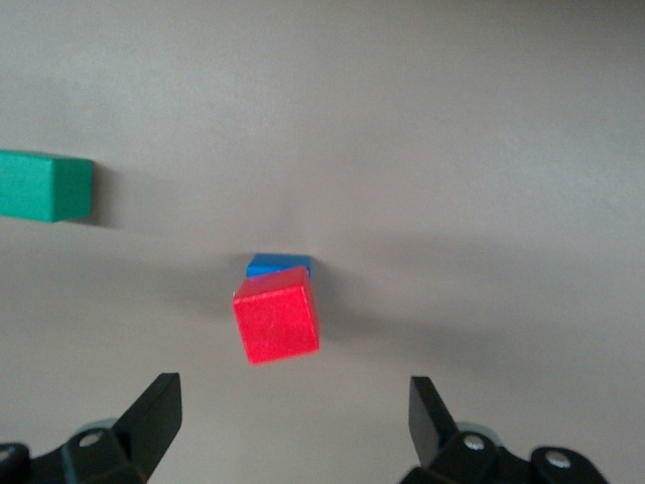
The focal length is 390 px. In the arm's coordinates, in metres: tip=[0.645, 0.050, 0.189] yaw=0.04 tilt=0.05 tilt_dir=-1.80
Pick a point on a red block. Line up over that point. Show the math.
Red block: pixel (274, 307)
Where the gripper would land: (309, 308)
Offset right in the image ≈ -0.023 m
Offset up in the image ≈ 0.002 m
Image right, in the arm's axes = (cos(yaw), sin(yaw)) = (cos(0.04), sin(0.04)) = (0.999, 0.040)
Image up, in the arm's axes = (-sin(yaw), cos(yaw)) = (-0.040, 0.999)
Move = offset right × image right + offset up × image up = -0.023 × (0.999, 0.040) + 0.002 × (-0.040, 0.999) = (-0.023, 0.001) m
Target = tip + move = (0.645, 0.050) + (-0.023, 0.001) = (0.622, 0.051) m
Length of the move = √((-0.023)² + 0.001²) = 0.023 m
Already lined up (within 0.02 m)? 0.023 ≥ 0.02, so no
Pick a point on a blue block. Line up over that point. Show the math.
Blue block: pixel (265, 262)
Where the gripper would land: (309, 308)
Offset right in the image ≈ -0.037 m
Offset up in the image ≈ 0.020 m
Image right, in the arm's axes = (cos(yaw), sin(yaw)) = (cos(0.04), sin(0.04)) = (0.999, 0.040)
Image up, in the arm's axes = (-sin(yaw), cos(yaw)) = (-0.040, 0.999)
Move = offset right × image right + offset up × image up = -0.037 × (0.999, 0.040) + 0.020 × (-0.040, 0.999) = (-0.038, 0.019) m
Target = tip + move = (0.645, 0.050) + (-0.038, 0.019) = (0.607, 0.069) m
Length of the move = √((-0.038)² + 0.019²) = 0.042 m
Already lined up (within 0.02 m)? 0.042 ≥ 0.02, so no
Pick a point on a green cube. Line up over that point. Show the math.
Green cube: pixel (43, 187)
Where the gripper would land: (309, 308)
Offset right in the image ≈ -0.199 m
Offset up in the image ≈ 0.082 m
Image right, in the arm's axes = (cos(yaw), sin(yaw)) = (cos(0.04), sin(0.04)) = (0.999, 0.040)
Image up, in the arm's axes = (-sin(yaw), cos(yaw)) = (-0.040, 0.999)
Move = offset right × image right + offset up × image up = -0.199 × (0.999, 0.040) + 0.082 × (-0.040, 0.999) = (-0.202, 0.074) m
Target = tip + move = (0.645, 0.050) + (-0.202, 0.074) = (0.443, 0.124) m
Length of the move = √((-0.202)² + 0.074²) = 0.215 m
Already lined up (within 0.02 m)? 0.215 ≥ 0.02, so no
